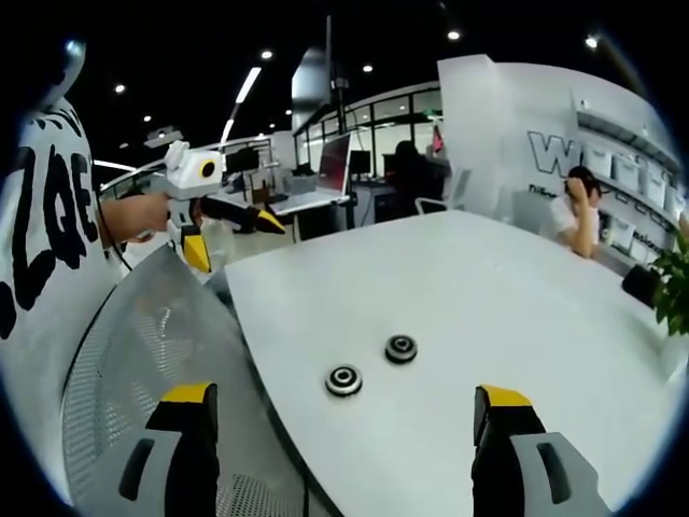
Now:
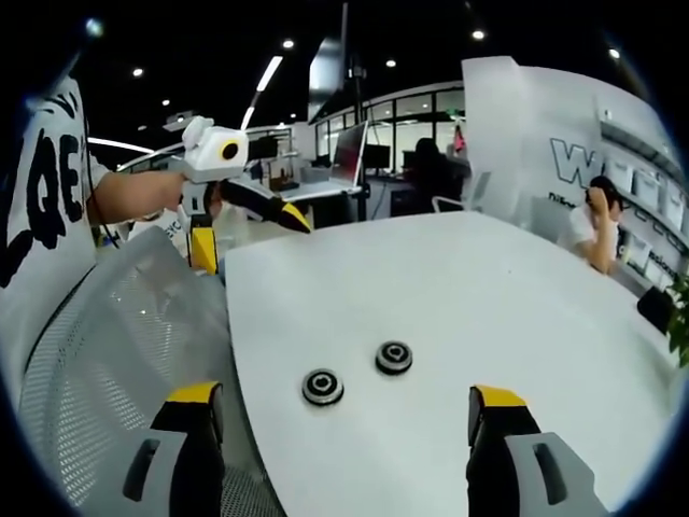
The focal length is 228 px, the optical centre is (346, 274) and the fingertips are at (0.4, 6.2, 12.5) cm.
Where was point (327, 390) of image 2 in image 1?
[348, 382]
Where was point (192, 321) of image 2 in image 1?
[210, 332]
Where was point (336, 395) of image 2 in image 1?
[356, 386]
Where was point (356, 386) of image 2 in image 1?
[371, 376]
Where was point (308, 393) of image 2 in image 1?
[331, 386]
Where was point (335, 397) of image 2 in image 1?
[355, 388]
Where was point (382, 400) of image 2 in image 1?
[395, 387]
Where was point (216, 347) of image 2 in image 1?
[235, 355]
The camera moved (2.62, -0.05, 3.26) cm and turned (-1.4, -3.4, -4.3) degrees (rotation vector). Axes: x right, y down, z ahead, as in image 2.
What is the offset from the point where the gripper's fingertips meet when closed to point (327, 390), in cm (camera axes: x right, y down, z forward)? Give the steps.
Match in image 1: (348, 382)
Lens distortion: small
Without the rotation = (348, 382) rotated by (1.4, 3.4, 4.3) degrees = (354, 376)
Disparity in x = 354 − 327 = 27 px
Pixels from centre = 354 − 346 = 8 px
Depth = (focal length × move right − pixels from centre × move ahead) / disparity = (228 × 2.62 − 8 × 3.26) / 27 = (597.36 − 26.08) / 27 = 571.28 / 27 = 21.2 cm
Right of the camera ≈ -1.9 cm
Down from the camera ≈ 11.9 cm
Offset = (right, down, depth) − fingertips = (-1.9, 11.9, 21.2) − (0.4, 6.2, 12.5) = (-2.3, 5.7, 8.7) cm
Between the fingers? no
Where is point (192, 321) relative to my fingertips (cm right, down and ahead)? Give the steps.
Match in image 1: (210, 332)
Lens distortion: too large to triangulate
Depth ≈ 24.6 cm
Right of the camera ≈ -20.3 cm
Down from the camera ≈ 6.2 cm
Offset = (right, down, depth) − fingertips = (-20.3, 6.2, 24.6) − (0.4, 6.2, 12.5) = (-20.7, 0.0, 12.1) cm
Between the fingers? no
